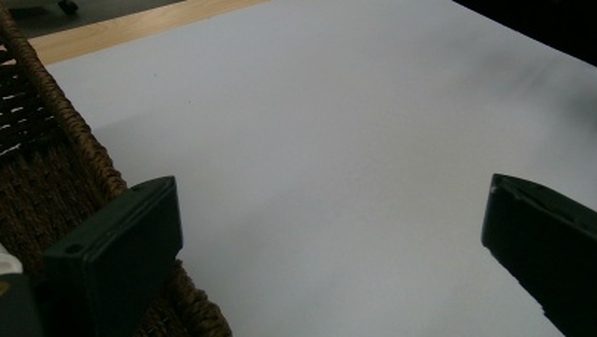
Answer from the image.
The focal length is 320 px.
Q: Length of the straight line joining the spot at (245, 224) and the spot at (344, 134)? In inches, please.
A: The distance from the spot at (245, 224) to the spot at (344, 134) is 5.4in.
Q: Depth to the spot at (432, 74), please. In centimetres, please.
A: Seen from the camera, the spot at (432, 74) lies at a depth of 40.5cm.
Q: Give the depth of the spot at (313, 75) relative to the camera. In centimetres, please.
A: From the lens, the spot at (313, 75) is about 37.2cm away.
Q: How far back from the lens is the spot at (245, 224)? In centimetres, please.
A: Measured from the camera, the spot at (245, 224) is 24.4cm away.
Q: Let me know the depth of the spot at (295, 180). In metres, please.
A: In this image, the depth of the spot at (295, 180) is roughly 0.276m.
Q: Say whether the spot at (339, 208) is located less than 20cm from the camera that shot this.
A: No
